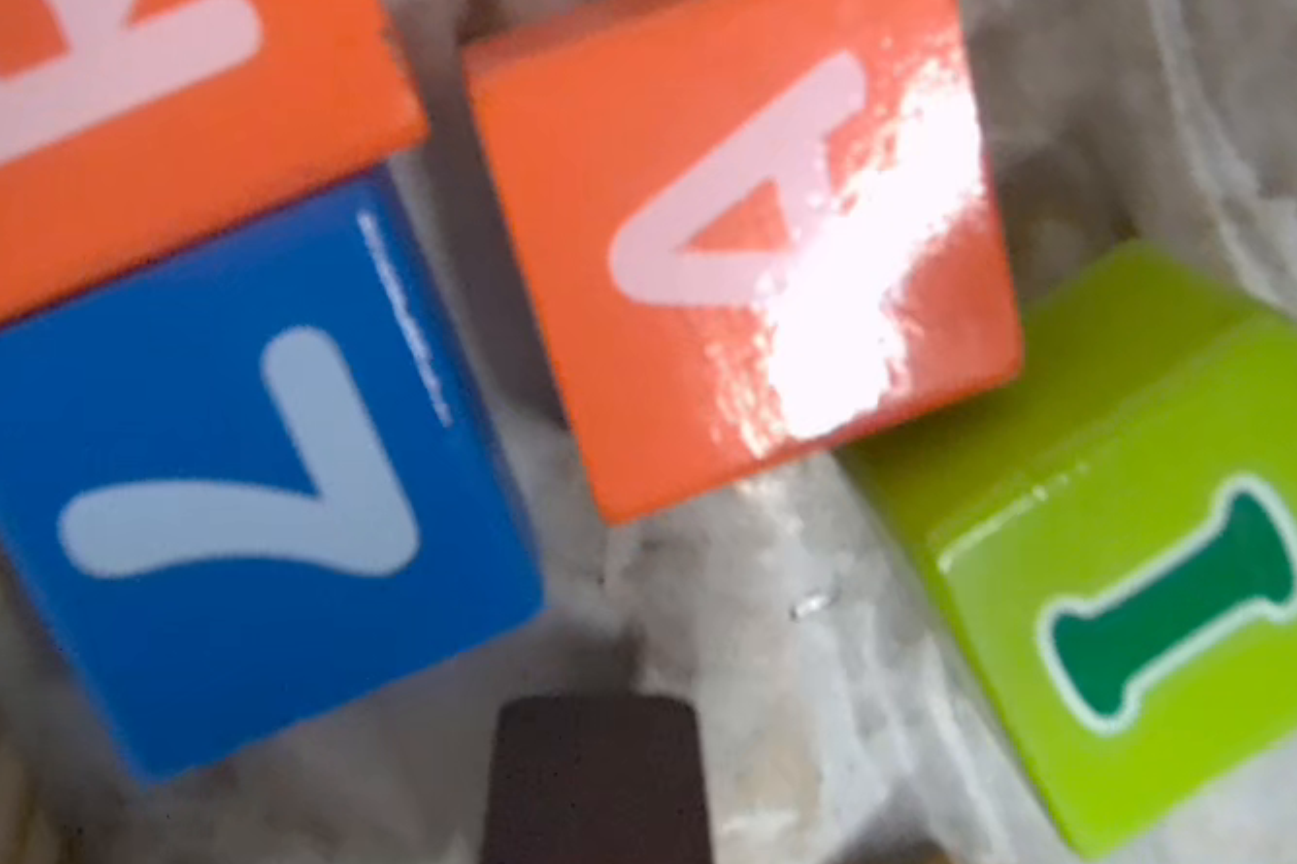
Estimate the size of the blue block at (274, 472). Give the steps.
Real size ≈ 2.9 cm
Edge pixels: (22, 578), (475, 389)
Size in pixels = sqrt((475 - 22)^2 + (578 - 389)^2) = 491 px
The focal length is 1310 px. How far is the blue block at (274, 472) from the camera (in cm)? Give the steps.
Distance from the camera = focal length * real size / size in pixels = 1310 * 2.9 / 491 = 7.7 cm
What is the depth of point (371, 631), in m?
0.084
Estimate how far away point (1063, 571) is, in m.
0.087
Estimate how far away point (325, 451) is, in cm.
8.1
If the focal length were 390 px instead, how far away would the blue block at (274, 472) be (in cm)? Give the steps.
Distance from the camera = focal length * real size / size in pixels = 390 * 2.9 / 491 = 2.3 cm
